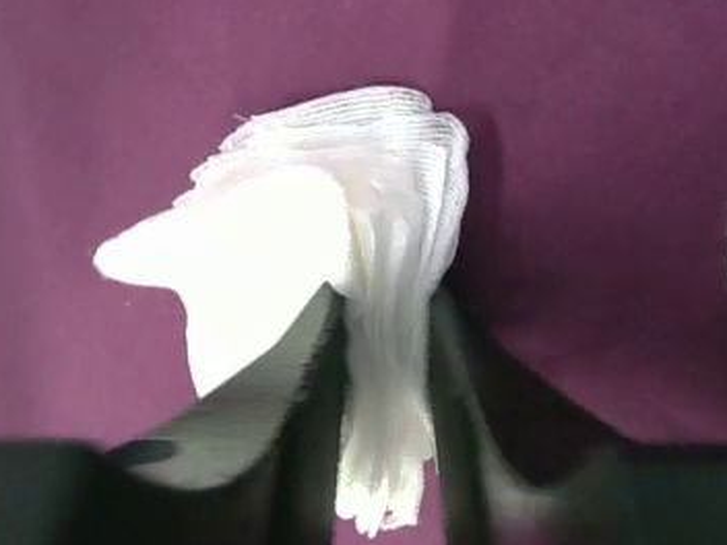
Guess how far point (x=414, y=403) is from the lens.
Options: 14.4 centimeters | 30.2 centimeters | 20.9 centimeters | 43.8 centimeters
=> 14.4 centimeters
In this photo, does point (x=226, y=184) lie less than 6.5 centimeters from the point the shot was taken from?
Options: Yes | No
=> No
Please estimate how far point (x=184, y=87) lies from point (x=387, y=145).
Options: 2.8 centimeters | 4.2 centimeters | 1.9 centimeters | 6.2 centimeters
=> 6.2 centimeters
